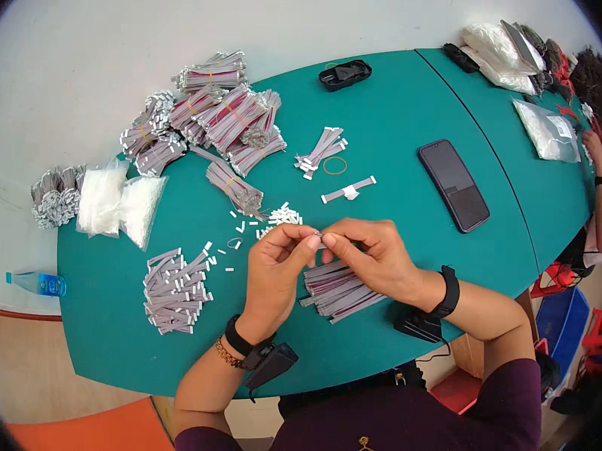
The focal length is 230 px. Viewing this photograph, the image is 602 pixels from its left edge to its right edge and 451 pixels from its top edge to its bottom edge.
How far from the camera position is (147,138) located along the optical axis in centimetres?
34.7

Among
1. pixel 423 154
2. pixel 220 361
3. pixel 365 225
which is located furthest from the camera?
pixel 423 154

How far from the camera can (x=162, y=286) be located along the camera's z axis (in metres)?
0.327

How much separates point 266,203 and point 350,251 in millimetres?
181

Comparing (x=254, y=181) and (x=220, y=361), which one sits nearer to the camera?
(x=220, y=361)

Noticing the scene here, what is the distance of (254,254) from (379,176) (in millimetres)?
227

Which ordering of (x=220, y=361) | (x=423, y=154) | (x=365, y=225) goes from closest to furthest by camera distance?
(x=365, y=225)
(x=220, y=361)
(x=423, y=154)

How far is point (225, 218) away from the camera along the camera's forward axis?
367mm

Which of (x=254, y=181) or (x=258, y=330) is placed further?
(x=254, y=181)

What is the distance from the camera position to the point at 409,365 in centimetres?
41.4

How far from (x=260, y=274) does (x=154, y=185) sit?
0.312m

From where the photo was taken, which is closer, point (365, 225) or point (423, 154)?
point (365, 225)

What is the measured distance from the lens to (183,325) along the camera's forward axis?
0.326 m

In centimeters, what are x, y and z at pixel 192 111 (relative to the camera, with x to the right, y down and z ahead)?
(-17.3, -18.2, 30.7)

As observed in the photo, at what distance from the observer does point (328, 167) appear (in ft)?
1.188

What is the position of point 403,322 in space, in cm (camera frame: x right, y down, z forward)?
(13.0, 12.3, 25.3)

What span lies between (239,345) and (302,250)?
0.135 metres

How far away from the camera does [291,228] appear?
25.4 centimetres

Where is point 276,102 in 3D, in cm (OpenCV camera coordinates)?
(-4.0, -20.7, 34.8)

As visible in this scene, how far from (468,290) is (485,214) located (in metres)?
0.151

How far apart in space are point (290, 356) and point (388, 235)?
0.165 metres

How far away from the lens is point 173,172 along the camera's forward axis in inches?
16.14

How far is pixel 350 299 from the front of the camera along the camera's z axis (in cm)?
29.8
